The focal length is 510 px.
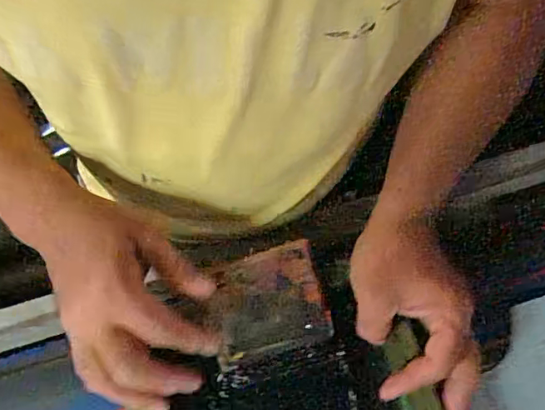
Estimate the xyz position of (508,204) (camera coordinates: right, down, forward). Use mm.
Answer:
(253, 0, 552)

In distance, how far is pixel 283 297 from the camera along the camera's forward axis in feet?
1.391

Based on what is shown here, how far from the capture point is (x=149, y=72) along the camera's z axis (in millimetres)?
333

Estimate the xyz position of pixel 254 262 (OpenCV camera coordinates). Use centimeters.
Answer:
(-1.5, 4.7, 41.4)

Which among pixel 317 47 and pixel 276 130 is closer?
pixel 317 47

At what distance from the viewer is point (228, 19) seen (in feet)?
1.001

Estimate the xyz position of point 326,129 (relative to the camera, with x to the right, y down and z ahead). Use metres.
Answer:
(0.042, -0.058, 0.399)

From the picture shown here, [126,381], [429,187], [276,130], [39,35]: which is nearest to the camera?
[39,35]

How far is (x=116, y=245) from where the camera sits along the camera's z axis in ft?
1.172

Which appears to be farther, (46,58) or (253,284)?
(253,284)

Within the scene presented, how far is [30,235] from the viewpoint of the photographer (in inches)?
15.53

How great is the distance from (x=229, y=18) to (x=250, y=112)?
0.251 ft

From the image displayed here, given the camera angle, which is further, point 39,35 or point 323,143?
point 323,143

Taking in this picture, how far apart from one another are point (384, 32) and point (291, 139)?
106 mm

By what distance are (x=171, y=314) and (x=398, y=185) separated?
0.213 meters

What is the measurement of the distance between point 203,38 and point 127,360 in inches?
8.44

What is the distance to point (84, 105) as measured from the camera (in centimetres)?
35.8

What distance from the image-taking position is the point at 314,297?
42.8 centimetres

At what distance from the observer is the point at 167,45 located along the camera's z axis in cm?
31.8

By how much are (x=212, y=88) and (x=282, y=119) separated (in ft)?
0.195

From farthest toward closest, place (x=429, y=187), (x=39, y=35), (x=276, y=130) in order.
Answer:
(x=429, y=187), (x=276, y=130), (x=39, y=35)

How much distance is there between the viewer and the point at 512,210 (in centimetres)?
54.8

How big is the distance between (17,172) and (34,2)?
0.173m
